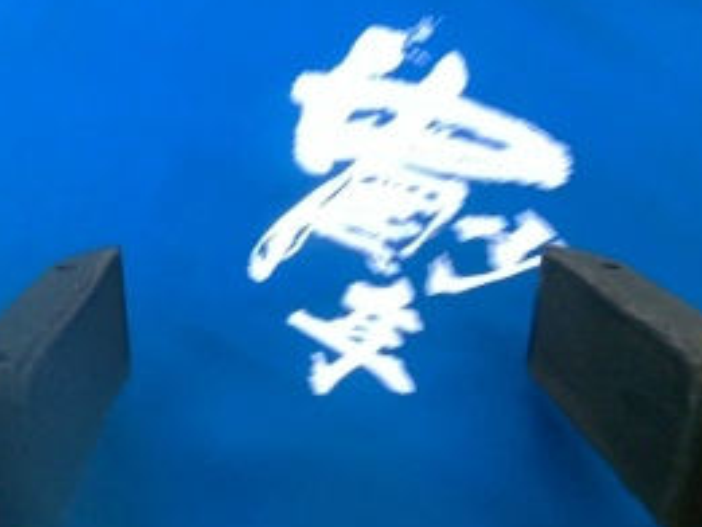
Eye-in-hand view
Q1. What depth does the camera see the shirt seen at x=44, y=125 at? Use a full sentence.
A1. The camera is separated from the shirt seen at x=44, y=125 by 0.135 m.

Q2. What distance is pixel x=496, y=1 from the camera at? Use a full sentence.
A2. The z-distance from the camera to pixel x=496, y=1 is 0.158 m.

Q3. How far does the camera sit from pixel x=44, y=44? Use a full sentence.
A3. In this image, the depth of pixel x=44, y=44 is roughly 0.146 m.

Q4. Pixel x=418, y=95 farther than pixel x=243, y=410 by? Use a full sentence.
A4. The front-to-back separation from pixel x=243, y=410 back to pixel x=418, y=95 is 0.035 m.

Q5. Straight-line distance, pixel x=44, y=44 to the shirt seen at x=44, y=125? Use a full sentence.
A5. The distance separating pixel x=44, y=44 and the shirt seen at x=44, y=125 is roughly 0.028 m.

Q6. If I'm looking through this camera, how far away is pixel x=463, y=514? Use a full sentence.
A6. The distance between the camera and pixel x=463, y=514 comes out to 0.104 m.

